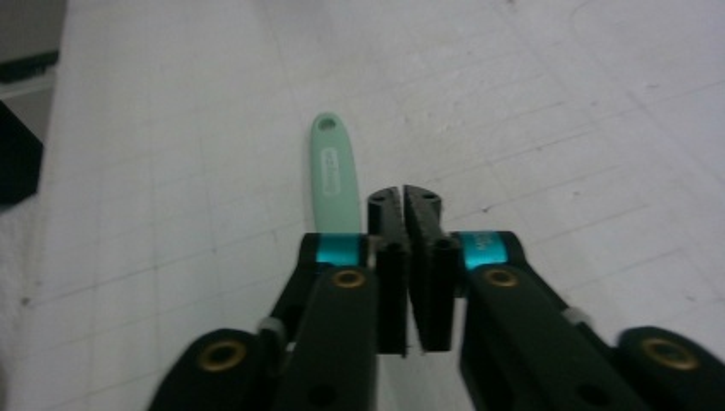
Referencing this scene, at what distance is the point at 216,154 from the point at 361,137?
6.7cm

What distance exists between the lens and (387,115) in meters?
0.173

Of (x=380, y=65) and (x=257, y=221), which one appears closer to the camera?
(x=257, y=221)

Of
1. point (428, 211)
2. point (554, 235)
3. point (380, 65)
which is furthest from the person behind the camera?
point (380, 65)

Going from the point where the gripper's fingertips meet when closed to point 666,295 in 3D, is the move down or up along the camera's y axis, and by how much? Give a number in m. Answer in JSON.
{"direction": "down", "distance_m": 0.024}

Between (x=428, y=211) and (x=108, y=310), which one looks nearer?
(x=428, y=211)

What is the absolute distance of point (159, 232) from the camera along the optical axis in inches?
6.05

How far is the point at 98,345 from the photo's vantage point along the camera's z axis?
132mm

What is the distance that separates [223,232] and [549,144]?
14.1 centimetres

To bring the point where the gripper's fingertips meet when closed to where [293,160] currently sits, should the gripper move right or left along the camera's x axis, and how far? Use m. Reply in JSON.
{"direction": "left", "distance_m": 0.039}

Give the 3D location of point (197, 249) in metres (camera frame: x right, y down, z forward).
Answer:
(-0.066, 0.018, 0.148)

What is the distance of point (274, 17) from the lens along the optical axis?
0.220 meters

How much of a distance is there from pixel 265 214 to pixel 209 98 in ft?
0.263

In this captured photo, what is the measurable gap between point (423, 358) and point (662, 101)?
0.157 meters

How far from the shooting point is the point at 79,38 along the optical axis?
0.224m

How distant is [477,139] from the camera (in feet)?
0.531

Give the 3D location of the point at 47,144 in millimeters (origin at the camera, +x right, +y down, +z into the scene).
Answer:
(-156, -30, 182)

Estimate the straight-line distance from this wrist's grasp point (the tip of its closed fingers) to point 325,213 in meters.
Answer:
0.036

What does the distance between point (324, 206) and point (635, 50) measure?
17.5 cm

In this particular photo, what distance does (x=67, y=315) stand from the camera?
138 mm

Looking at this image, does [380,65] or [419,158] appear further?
[380,65]

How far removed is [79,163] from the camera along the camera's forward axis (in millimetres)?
175

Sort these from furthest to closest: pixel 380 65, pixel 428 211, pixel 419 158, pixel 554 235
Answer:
pixel 380 65, pixel 419 158, pixel 554 235, pixel 428 211

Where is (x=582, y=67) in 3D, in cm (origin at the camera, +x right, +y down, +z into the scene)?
(10.8, -6.7, 18.1)

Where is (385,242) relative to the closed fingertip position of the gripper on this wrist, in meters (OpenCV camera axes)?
(-0.004, 0.001, -0.037)

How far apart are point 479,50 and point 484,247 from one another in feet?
0.492

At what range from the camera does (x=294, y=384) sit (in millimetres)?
46
